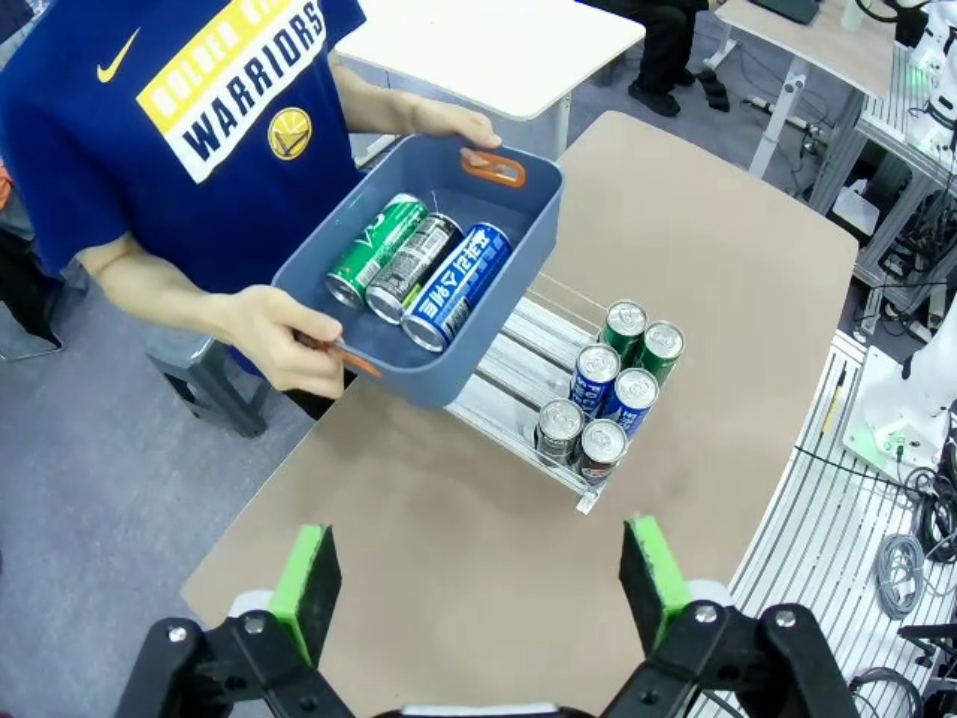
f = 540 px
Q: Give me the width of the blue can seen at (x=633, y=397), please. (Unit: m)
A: 0.047
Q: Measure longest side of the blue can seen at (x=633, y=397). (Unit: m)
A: 0.072
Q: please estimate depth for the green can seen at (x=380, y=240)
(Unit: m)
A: 0.563
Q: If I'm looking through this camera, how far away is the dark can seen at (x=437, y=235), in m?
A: 0.561
